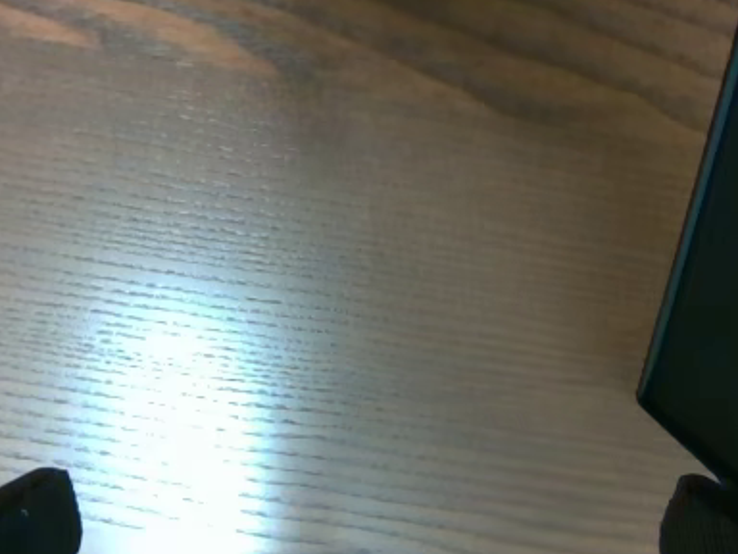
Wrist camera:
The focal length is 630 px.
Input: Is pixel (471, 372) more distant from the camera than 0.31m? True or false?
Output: false
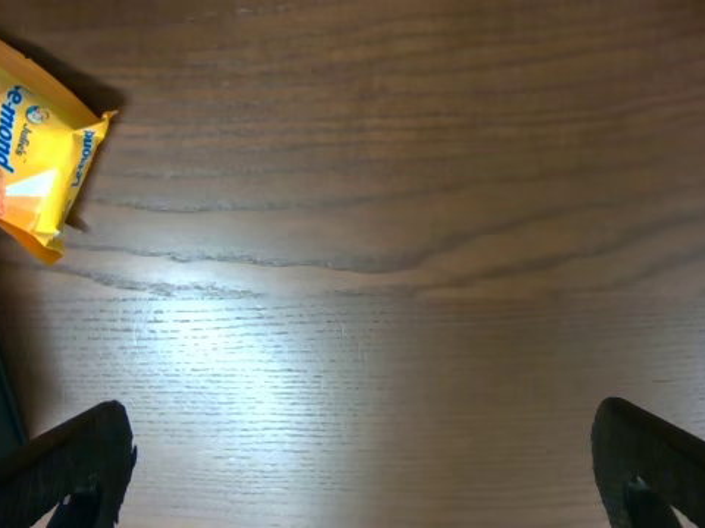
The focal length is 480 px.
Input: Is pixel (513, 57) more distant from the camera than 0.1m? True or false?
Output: true
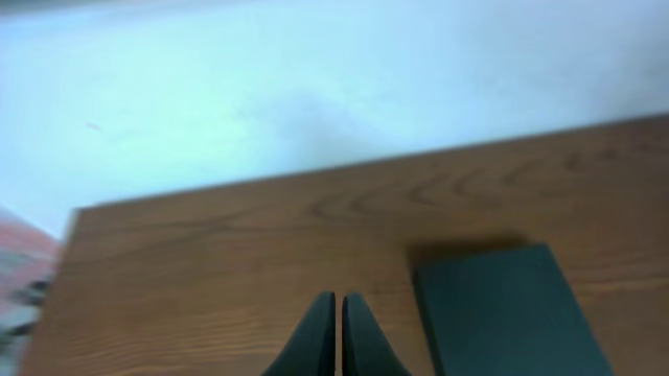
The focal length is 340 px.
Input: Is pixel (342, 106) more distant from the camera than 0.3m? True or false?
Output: true
